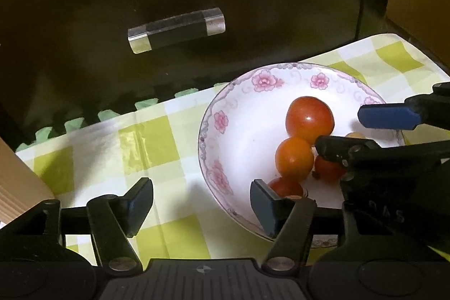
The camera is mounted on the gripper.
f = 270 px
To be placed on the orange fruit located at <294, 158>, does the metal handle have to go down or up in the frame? down
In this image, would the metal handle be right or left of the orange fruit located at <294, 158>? left
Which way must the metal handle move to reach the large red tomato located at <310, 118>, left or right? right
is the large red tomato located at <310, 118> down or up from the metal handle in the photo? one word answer down
